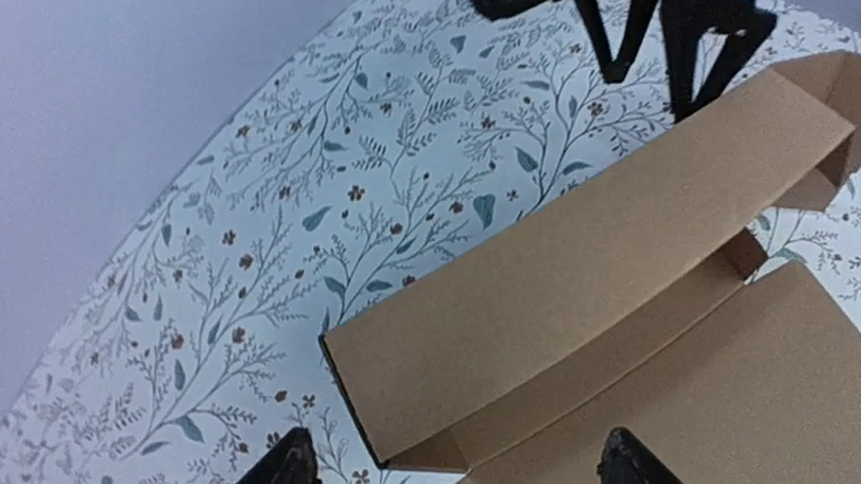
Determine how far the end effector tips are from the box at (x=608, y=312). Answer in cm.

Roughly 9.5 cm.

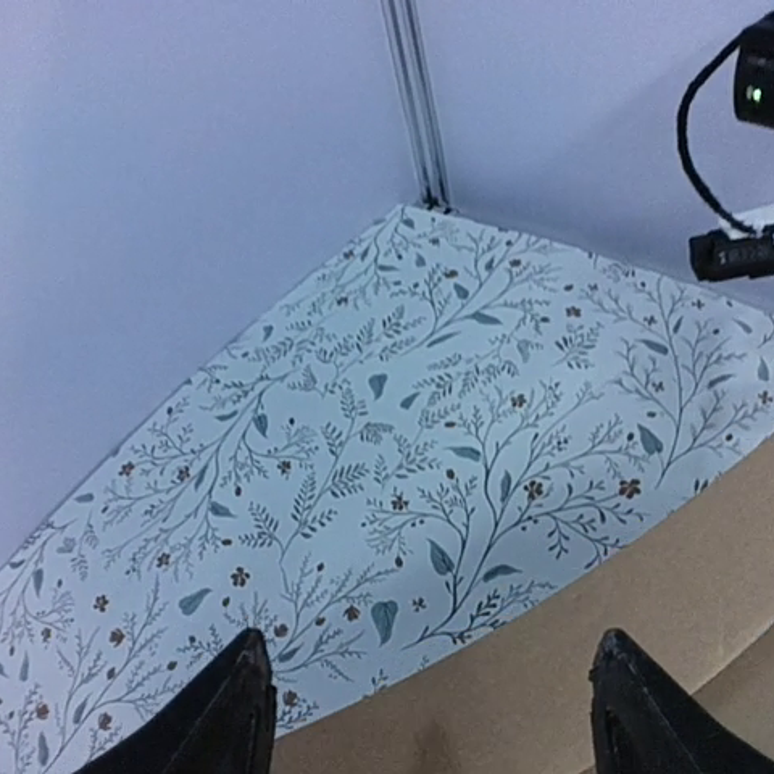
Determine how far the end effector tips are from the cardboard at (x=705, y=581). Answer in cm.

Roughly 12.4 cm.

